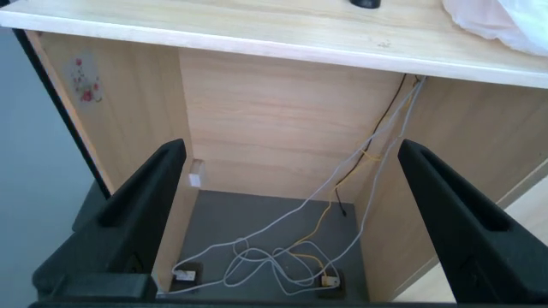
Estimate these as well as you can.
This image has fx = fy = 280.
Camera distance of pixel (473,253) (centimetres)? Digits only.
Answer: 8.6
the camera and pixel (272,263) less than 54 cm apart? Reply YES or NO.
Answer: NO
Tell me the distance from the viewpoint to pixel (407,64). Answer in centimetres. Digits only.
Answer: 30.4
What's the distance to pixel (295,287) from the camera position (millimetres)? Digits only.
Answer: 1117
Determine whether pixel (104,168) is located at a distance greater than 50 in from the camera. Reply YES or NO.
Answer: NO
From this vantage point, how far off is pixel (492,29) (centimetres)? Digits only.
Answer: 38.9
